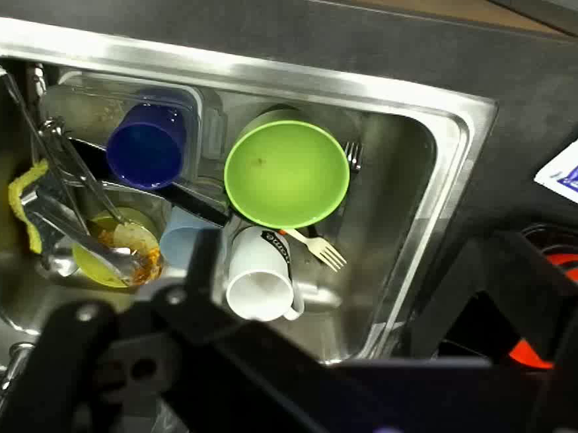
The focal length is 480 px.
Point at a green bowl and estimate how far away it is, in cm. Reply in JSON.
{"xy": [285, 174], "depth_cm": 59.6}
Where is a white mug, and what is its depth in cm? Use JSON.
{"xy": [262, 290], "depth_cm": 62.8}
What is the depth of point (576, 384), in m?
0.080
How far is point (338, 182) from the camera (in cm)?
56.8
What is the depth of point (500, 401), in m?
0.085
